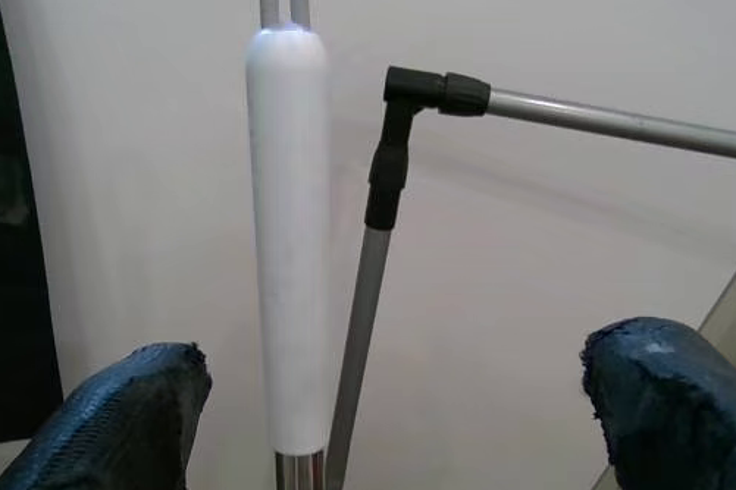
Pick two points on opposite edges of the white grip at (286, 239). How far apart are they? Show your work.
True size ≈ 2.0 cm
Edge pixels: (255, 240), (327, 239)
Apparent size = √((327 - 255)² + (240 - 239)²) = 72 px
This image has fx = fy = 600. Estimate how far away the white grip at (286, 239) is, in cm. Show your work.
Depth = focal length × true size / apparent size = 600 × 2.0 / 72 = 16.7 cm
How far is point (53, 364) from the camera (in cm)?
53.8
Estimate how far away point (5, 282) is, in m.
0.485
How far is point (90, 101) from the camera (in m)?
0.459
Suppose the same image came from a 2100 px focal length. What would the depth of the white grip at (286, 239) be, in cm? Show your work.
Depth = focal length × true size / apparent size = 2100 × 2.0 / 72 = 58.3 cm
